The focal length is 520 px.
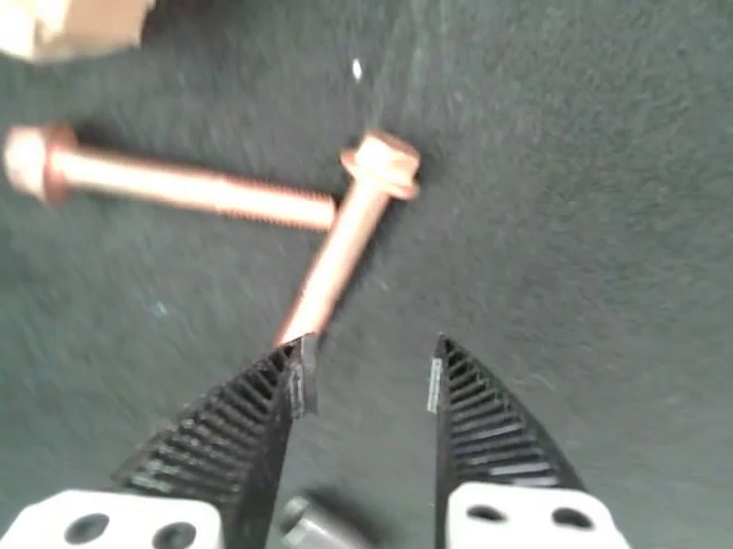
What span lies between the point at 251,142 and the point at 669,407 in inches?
6.37

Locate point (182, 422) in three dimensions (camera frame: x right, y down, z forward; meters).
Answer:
(-0.033, 0.026, 0.094)

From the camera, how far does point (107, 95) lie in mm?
120

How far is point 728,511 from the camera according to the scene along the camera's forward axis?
20.8 centimetres

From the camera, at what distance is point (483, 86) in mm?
124

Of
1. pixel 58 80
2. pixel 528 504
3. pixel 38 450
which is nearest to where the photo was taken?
pixel 528 504

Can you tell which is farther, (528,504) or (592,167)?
(592,167)

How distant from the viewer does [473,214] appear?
0.14 meters

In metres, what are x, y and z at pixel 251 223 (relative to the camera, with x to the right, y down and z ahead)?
(-0.030, -0.014, 0.135)

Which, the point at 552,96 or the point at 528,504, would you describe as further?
the point at 552,96

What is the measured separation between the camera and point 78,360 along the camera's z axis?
0.15 meters

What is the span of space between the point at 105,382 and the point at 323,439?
0.229 ft

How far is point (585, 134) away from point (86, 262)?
0.438 ft

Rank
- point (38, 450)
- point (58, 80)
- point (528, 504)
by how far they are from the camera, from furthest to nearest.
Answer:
point (38, 450)
point (58, 80)
point (528, 504)

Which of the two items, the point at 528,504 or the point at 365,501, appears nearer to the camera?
the point at 528,504

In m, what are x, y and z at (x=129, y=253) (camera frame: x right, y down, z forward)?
(-0.063, -0.006, 0.137)

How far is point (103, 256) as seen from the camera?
0.449 feet

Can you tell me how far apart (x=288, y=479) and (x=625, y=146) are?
0.15 metres

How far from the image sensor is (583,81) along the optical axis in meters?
0.12

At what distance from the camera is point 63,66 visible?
0.12m

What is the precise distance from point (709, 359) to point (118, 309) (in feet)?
0.60

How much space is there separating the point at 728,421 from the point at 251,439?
176mm

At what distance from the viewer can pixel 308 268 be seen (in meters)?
0.14
